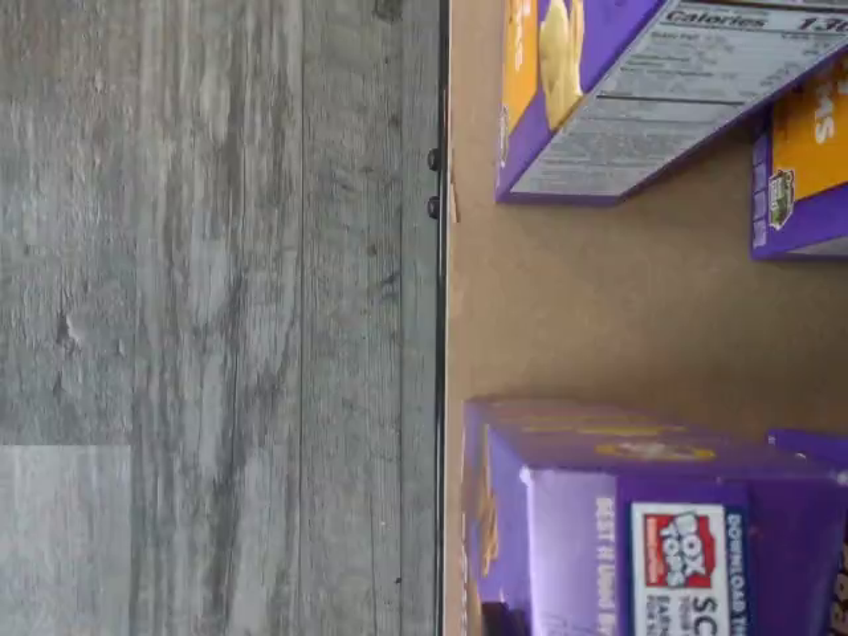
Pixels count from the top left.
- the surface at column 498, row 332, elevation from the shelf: 0.0cm
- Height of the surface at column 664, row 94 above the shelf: 13.2cm
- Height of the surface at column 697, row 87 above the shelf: 13.7cm
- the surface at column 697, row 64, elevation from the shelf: 15.1cm
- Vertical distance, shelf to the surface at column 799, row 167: 3.6cm
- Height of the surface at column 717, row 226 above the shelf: 0.0cm
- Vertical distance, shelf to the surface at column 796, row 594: 19.9cm
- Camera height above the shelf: 31.6cm
